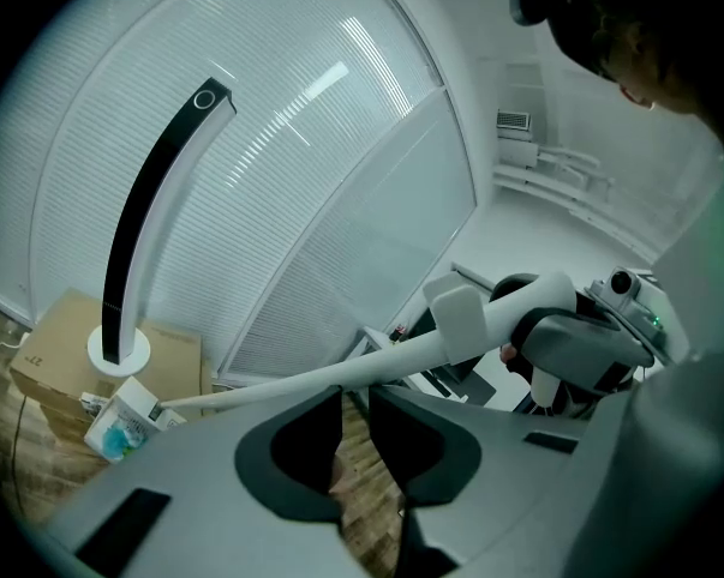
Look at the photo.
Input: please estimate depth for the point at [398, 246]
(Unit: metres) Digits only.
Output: 1.25
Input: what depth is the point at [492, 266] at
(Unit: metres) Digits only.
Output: 1.59
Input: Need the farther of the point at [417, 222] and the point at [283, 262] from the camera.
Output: point at [417, 222]
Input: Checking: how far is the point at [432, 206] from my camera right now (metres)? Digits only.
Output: 1.26
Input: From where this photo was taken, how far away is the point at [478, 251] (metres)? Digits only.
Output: 1.72
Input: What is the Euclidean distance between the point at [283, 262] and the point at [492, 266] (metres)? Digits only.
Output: 1.85
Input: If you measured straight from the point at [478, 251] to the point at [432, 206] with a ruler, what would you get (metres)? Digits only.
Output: 0.86
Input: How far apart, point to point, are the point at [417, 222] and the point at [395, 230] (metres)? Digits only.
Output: 0.21
